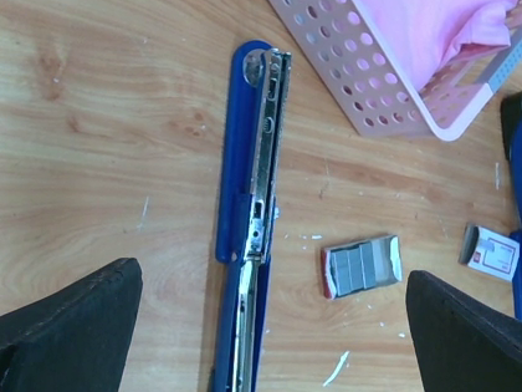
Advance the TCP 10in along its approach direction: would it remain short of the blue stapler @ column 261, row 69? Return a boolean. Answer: False
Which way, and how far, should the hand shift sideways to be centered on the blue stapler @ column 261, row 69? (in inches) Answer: 0.5in left.
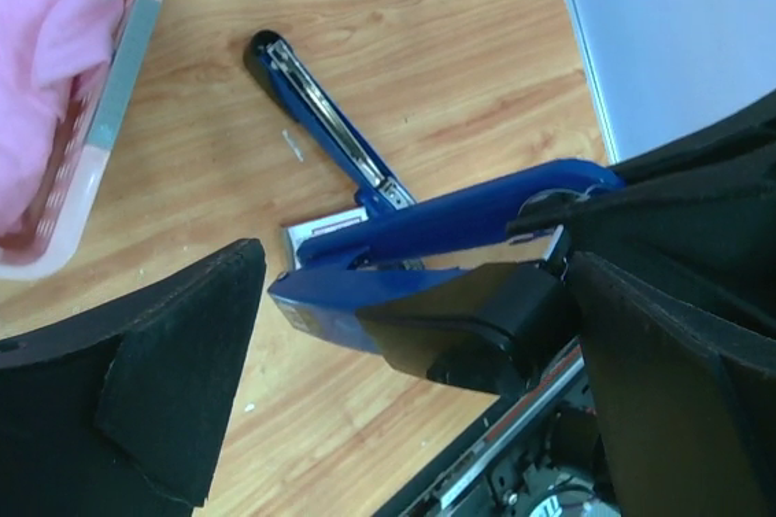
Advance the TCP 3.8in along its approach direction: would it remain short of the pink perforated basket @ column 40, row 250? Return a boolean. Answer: False
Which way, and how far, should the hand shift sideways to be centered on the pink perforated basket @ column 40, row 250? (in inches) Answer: 6.8in left.
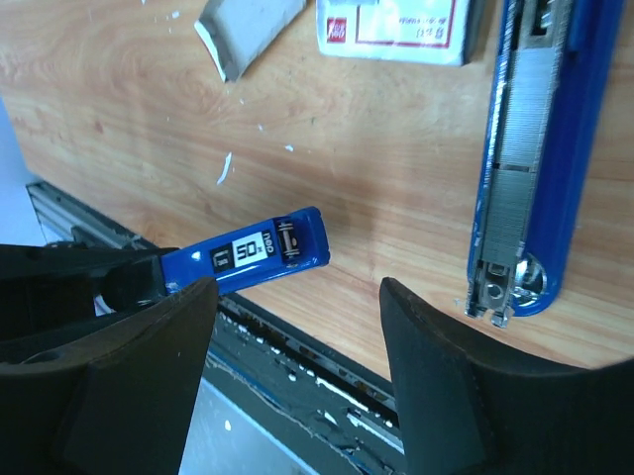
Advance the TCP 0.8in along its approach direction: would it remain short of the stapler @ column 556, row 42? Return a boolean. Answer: True
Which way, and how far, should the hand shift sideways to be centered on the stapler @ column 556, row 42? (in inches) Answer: 3.0in right.
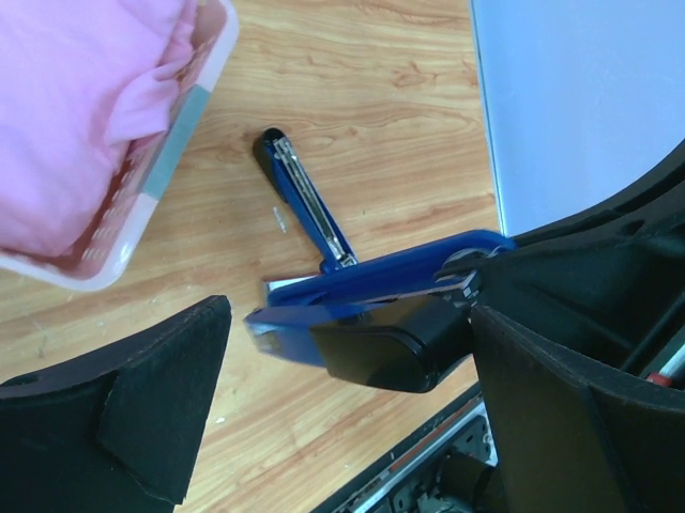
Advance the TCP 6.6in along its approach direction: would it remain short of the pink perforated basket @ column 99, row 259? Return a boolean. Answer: False
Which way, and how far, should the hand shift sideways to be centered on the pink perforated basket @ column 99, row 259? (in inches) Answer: 5.8in left.
